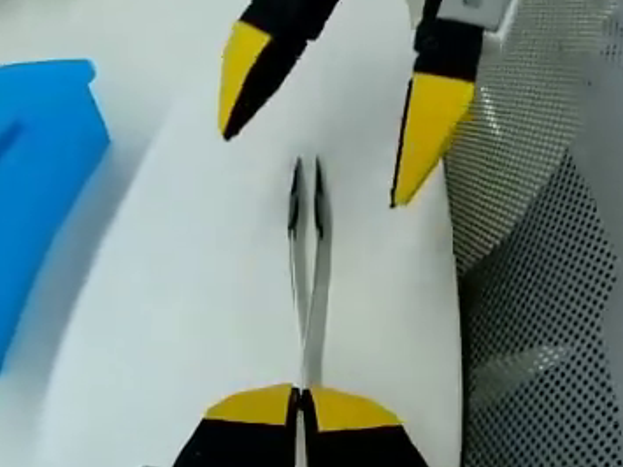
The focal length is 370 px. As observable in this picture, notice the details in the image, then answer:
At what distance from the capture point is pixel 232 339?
0.143m

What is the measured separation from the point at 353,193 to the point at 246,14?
99 mm

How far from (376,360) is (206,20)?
0.961 ft

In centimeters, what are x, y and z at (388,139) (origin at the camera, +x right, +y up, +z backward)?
(4.4, 5.3, -20.2)

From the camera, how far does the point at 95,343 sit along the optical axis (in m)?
0.136

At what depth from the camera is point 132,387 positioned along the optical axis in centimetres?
12.9

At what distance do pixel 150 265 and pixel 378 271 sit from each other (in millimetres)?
103

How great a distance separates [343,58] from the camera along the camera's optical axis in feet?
0.794

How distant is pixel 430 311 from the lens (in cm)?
15.2

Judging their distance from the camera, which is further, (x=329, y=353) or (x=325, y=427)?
(x=329, y=353)

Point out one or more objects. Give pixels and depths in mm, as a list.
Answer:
- slim steel tweezers (311, 248): 165 mm

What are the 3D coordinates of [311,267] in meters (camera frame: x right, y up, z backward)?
(0.000, -0.015, -0.160)

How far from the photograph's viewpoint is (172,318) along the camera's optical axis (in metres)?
0.145

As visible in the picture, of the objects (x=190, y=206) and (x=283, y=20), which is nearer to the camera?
(x=283, y=20)

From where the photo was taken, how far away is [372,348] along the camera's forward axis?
0.143 meters

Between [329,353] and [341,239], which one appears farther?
[341,239]

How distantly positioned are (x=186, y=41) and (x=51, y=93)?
0.402 feet

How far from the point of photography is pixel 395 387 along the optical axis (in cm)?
13.5
